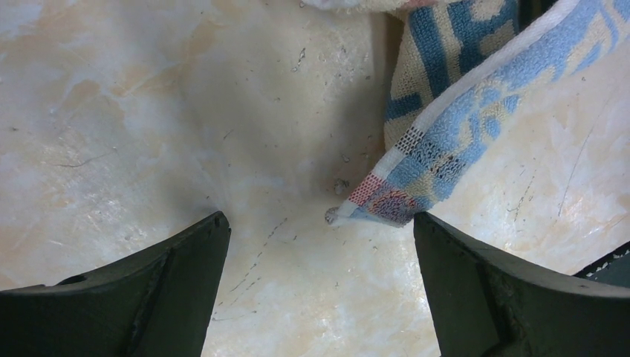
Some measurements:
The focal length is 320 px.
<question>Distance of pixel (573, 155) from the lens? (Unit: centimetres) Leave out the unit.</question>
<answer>21.1</answer>
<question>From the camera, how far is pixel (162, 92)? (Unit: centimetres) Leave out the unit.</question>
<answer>12.9</answer>
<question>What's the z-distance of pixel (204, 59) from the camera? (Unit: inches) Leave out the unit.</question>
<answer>5.1</answer>
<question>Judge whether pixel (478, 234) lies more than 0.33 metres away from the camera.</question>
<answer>nope</answer>
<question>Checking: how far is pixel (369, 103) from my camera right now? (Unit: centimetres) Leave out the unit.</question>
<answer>15.6</answer>
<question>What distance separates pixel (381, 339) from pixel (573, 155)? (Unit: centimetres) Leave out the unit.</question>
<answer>17.7</answer>
